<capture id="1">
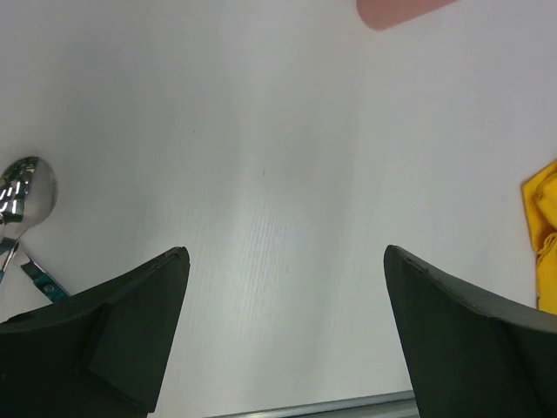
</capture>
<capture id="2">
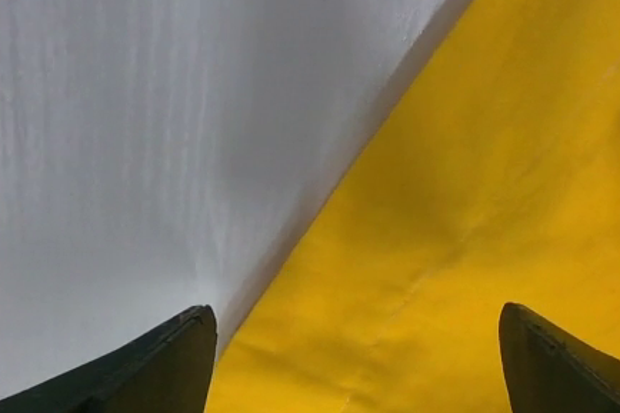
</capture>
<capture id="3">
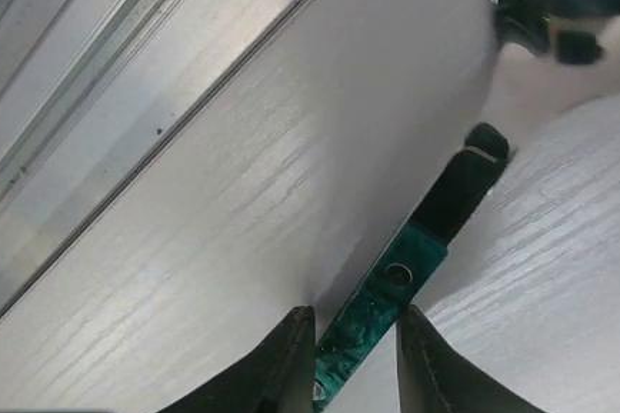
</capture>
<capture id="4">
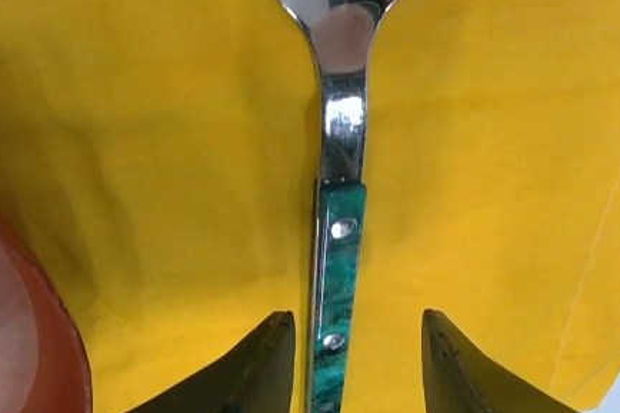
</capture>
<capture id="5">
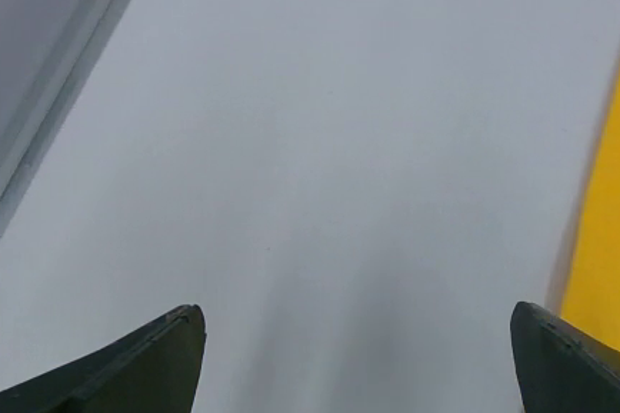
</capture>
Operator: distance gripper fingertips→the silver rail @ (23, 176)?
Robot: 23.8 cm
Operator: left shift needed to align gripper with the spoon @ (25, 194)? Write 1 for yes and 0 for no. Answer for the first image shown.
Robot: 1
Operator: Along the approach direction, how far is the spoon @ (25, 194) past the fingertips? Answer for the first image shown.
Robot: 10.0 cm
